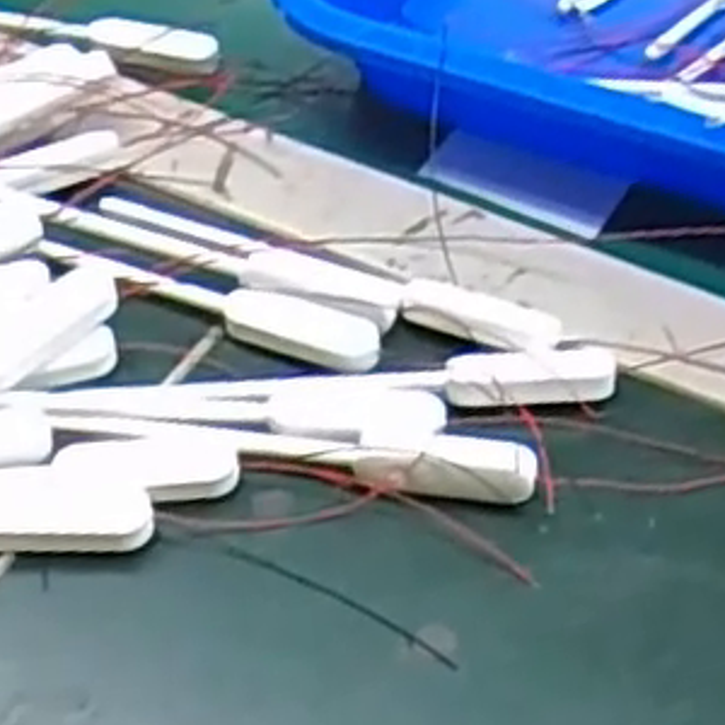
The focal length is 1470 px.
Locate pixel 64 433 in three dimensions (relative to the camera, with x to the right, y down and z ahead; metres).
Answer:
(-0.076, 0.018, 0.381)

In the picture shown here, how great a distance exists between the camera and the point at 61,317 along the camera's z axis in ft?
1.30

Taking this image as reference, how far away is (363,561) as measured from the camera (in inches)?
14.25

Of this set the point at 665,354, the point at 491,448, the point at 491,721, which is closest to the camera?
the point at 491,721

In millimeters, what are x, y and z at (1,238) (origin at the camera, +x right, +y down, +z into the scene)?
(-102, -35, 422)

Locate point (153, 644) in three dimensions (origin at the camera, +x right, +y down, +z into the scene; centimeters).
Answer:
(-4.9, 6.6, 35.0)

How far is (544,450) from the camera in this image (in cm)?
37.0

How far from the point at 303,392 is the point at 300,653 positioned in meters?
0.07

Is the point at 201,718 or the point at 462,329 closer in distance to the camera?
the point at 201,718

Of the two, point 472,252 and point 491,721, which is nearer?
point 491,721

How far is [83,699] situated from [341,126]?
0.23 m

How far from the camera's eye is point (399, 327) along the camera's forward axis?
41.0 centimetres

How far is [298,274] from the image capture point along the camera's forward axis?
16.27 inches

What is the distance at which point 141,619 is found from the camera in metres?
0.35

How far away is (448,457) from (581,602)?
48mm

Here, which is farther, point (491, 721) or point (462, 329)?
point (462, 329)

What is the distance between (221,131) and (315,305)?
0.09 metres

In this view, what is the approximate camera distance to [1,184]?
0.43 meters

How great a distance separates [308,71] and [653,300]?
14.8 cm

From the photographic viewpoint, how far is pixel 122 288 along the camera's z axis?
0.41 metres

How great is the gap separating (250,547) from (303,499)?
0.060ft

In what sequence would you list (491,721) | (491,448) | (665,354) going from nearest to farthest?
1. (491,721)
2. (491,448)
3. (665,354)

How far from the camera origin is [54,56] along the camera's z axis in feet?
1.54
